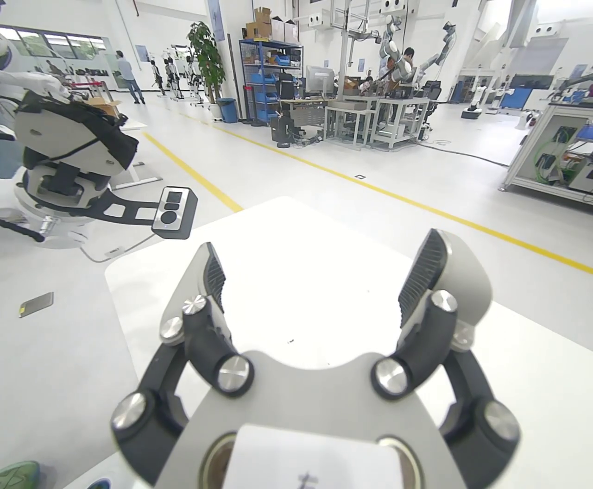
Is the distance from the camera to pixel (113, 468) greater than the distance to pixel (173, 263)? (yes/no)
No
What's the z-distance of pixel (482, 263) from the camera?
The estimated depth of pixel (482, 263) from the camera is 5.0ft.
State how much farther from the camera pixel (520, 78) is than pixel (474, 245).
The depth gap between pixel (474, 245) and the farther pixel (520, 78) is 10.1ft.
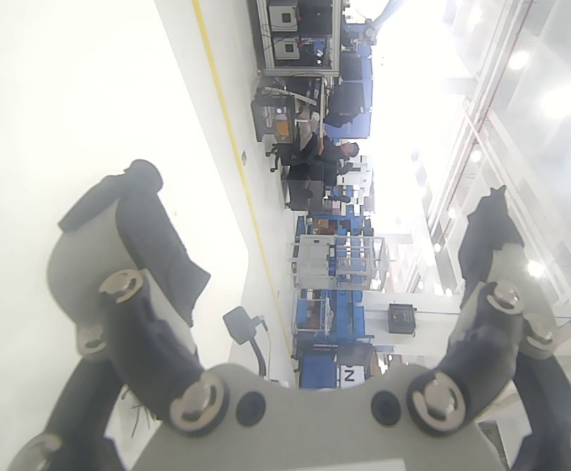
Is the distance from the camera to pixel (133, 82) greater than the distance to pixel (349, 191)? (yes/no)
No
What's the z-distance of pixel (295, 63) from the camera?
The estimated depth of pixel (295, 63) from the camera is 10.6ft.
State how much farther from the camera pixel (388, 215) is than pixel (398, 56).
The depth gap between pixel (398, 56) and the farther pixel (388, 215) is 5.9ft.
